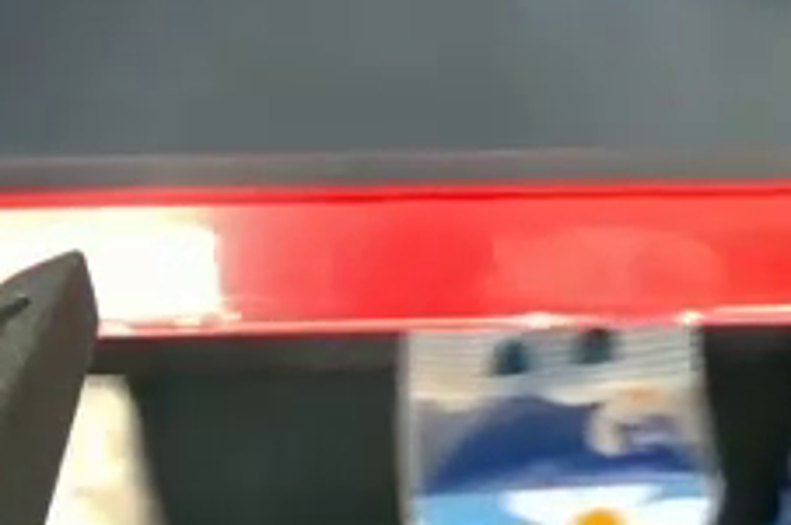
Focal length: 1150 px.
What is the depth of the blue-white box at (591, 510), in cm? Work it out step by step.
True span ≈ 13.9 cm
Opposite edges: (405, 519), (720, 505)
Apparent span = √((720 - 405)² + (519 - 505)²) = 315 px
Depth = focal length × true span / apparent span = 1150 × 13.9 / 315 = 50.7 cm
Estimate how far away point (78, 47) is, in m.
0.332
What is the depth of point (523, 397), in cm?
51.1
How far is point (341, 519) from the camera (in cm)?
70.3
